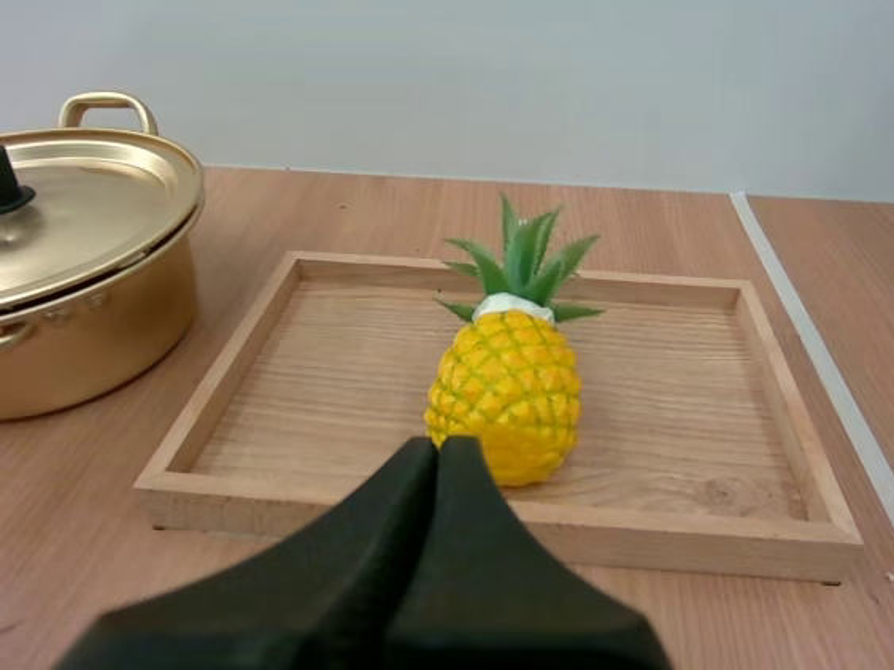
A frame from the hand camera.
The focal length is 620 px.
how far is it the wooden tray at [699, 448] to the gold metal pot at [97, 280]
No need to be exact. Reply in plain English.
Looks like 10 inches.
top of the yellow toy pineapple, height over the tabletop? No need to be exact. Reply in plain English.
Its top is 3 inches up.
